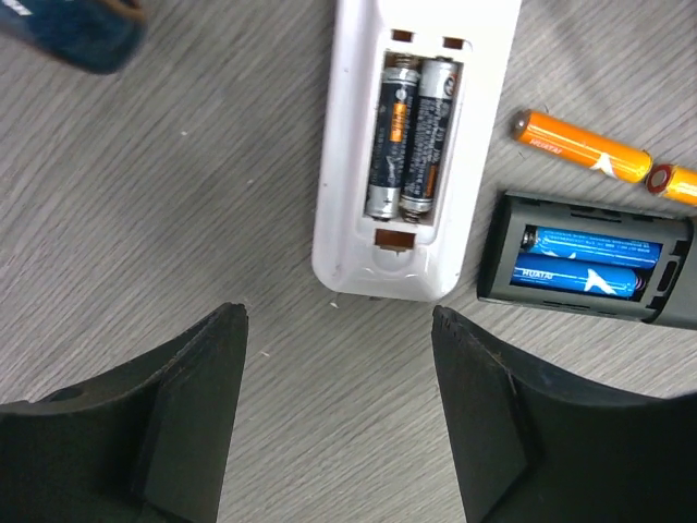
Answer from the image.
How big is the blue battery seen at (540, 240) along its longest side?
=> roughly 0.045 m
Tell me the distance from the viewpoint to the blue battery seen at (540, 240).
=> roughly 0.139 m
